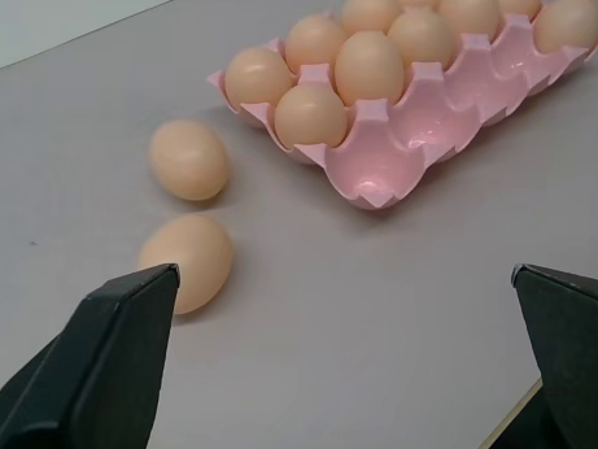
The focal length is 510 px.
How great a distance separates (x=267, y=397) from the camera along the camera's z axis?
201 millimetres

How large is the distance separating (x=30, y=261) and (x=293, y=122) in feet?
0.474

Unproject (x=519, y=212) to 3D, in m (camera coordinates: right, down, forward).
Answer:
(0.115, -0.006, 0.268)

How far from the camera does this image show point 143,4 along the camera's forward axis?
40.1 centimetres

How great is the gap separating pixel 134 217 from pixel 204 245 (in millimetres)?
66

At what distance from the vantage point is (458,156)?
297mm

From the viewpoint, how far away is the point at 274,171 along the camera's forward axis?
0.941ft

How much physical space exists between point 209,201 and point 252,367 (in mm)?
98

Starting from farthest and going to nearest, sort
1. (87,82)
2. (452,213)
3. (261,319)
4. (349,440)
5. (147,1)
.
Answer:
(147,1)
(87,82)
(452,213)
(261,319)
(349,440)

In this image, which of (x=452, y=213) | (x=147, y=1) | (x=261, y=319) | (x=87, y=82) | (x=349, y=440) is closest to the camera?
(x=349, y=440)

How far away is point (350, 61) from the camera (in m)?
0.277

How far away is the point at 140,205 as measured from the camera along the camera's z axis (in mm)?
269

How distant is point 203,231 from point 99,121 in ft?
0.454

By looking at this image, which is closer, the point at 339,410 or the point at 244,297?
the point at 339,410

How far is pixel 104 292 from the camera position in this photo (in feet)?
0.256

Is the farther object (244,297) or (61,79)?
(61,79)

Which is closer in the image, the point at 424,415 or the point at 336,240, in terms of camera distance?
the point at 424,415

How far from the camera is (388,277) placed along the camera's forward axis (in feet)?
0.787

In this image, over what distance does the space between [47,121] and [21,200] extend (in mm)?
66

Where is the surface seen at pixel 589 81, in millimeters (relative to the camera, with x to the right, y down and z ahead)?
(194, -96, 345)

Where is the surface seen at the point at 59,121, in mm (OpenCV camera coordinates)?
(-145, -62, 312)

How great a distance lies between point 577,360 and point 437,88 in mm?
225

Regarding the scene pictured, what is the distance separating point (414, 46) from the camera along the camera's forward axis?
0.948 feet
